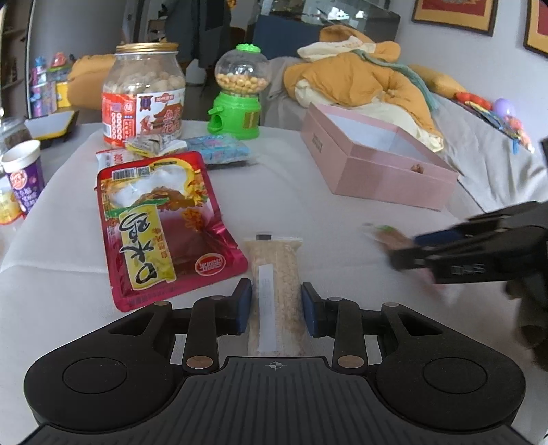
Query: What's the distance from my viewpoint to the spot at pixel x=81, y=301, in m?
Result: 0.124 m
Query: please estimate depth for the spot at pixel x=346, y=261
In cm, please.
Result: 21.2 cm
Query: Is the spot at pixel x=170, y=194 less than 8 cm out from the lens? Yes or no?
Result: No
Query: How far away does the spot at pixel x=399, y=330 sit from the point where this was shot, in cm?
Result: 7.1 cm
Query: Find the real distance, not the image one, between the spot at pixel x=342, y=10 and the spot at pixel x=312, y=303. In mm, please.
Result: 2007 mm
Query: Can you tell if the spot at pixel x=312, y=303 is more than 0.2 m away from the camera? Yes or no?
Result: No
